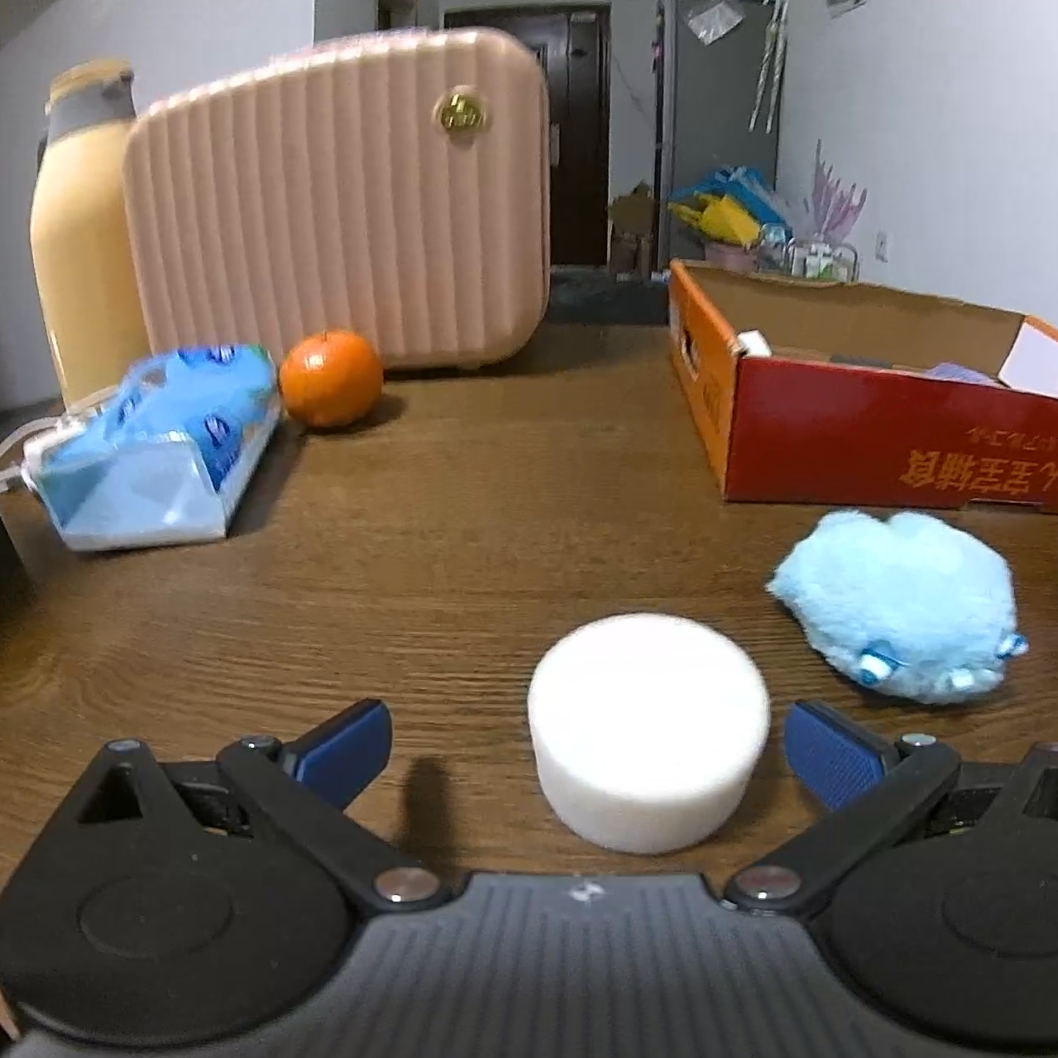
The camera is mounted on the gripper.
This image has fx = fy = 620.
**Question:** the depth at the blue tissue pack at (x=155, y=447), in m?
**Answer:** about 0.22 metres

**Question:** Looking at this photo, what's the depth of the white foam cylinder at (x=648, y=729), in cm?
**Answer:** about 14 centimetres

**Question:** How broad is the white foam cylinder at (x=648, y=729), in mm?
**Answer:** about 56 millimetres

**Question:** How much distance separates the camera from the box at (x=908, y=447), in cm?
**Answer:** about 25 centimetres

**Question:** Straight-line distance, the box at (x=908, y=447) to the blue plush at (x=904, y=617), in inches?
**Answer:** about 5 inches

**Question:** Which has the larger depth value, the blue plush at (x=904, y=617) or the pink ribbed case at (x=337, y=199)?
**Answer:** the pink ribbed case

